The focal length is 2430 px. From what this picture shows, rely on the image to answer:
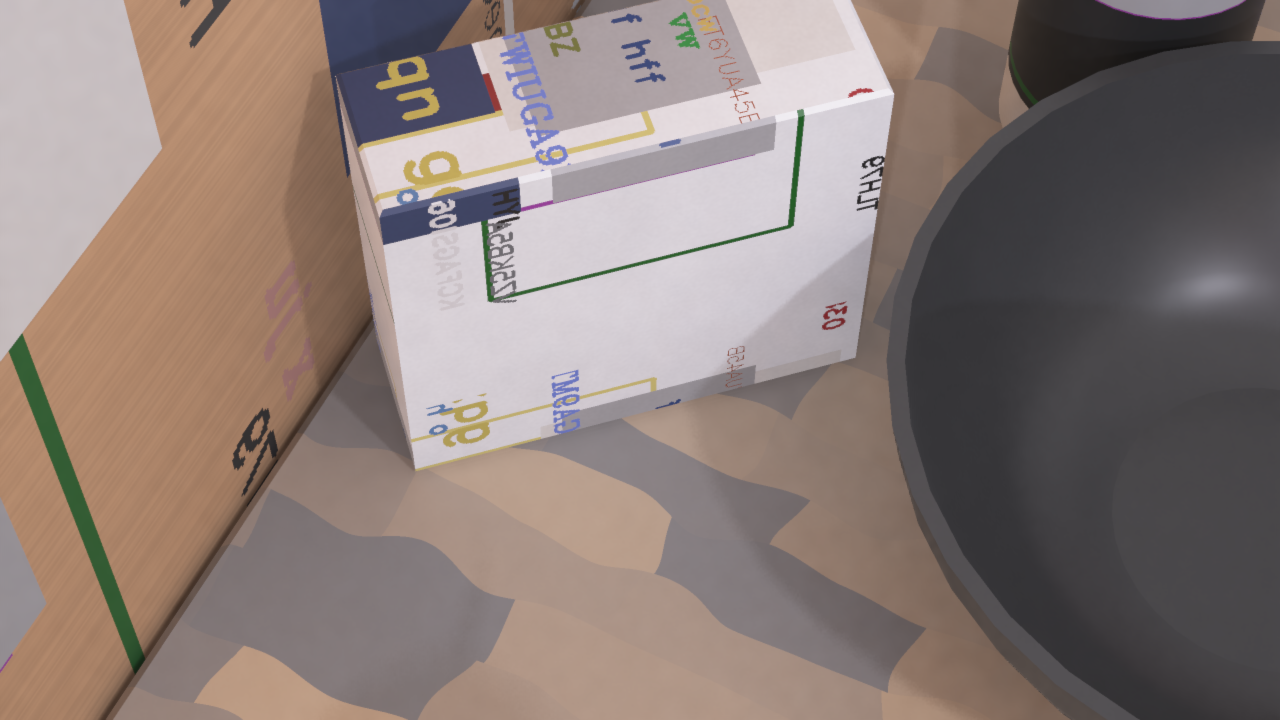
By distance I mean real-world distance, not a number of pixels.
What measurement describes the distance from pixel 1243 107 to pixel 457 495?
15.8 cm

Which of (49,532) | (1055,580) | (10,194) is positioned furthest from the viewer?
(1055,580)

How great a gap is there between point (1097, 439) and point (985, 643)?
0.148 feet

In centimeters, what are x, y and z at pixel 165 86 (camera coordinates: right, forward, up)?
(-6.9, 35.1, 4.0)

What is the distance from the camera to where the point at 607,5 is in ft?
1.64

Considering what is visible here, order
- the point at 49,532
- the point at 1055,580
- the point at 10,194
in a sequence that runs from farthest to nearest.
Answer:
the point at 1055,580, the point at 49,532, the point at 10,194

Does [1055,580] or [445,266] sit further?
[1055,580]

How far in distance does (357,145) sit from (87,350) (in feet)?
0.18

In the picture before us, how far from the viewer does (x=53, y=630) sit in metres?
0.39

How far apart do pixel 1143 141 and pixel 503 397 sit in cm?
12.4

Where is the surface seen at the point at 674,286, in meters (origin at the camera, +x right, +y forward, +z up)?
(0.006, 0.415, 0.013)

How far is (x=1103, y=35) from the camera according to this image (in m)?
0.44

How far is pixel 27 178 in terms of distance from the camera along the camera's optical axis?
1.065 ft

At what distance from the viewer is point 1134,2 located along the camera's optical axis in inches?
16.81

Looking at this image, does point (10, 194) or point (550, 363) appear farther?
point (550, 363)

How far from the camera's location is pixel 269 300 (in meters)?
0.42

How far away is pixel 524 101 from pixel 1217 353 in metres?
0.15

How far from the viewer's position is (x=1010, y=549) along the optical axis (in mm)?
418

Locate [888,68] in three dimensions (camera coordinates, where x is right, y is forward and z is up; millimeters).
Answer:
(50, 492, 59)

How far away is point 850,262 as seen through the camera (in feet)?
1.40

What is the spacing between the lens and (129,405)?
381 mm

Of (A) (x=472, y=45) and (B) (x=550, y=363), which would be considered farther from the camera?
(B) (x=550, y=363)

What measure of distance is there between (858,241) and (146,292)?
4.89 inches
